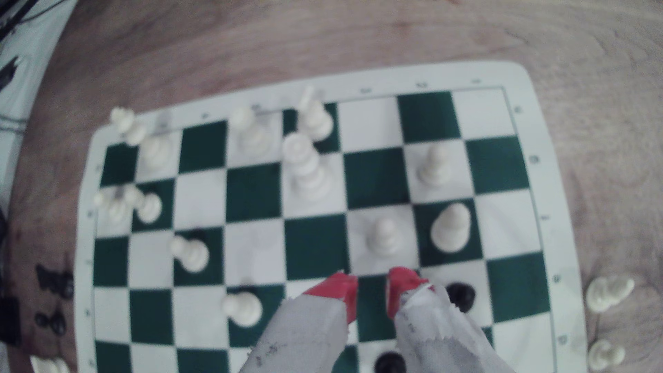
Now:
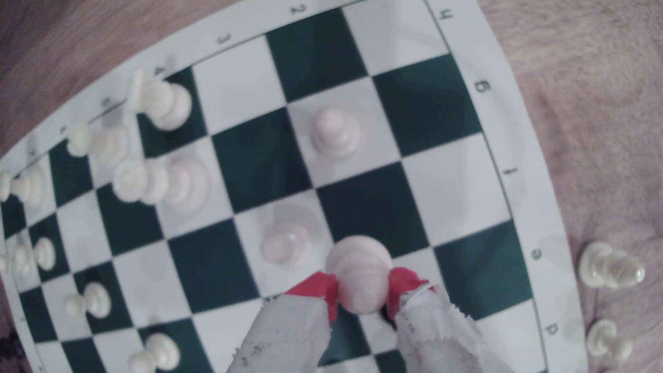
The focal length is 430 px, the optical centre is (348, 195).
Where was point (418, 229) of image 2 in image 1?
[477, 245]
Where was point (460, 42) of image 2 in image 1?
[524, 129]
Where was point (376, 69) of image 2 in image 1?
[467, 136]
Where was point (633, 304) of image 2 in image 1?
[626, 335]
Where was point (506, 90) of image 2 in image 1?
[549, 165]
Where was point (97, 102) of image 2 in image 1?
[247, 105]
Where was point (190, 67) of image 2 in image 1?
[335, 103]
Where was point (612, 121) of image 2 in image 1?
[620, 197]
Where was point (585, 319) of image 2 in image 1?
[588, 337]
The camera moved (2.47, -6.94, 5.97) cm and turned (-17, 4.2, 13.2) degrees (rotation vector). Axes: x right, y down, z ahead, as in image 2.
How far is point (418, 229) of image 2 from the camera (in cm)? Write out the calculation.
Match in image 1: (477, 245)
Lens distortion: too large to triangulate
Estimated depth ≈ 17.1 cm
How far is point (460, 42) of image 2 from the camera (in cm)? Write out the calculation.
Match in image 1: (524, 129)
Lens distortion: too large to triangulate
Estimated depth ≈ 17.1 cm
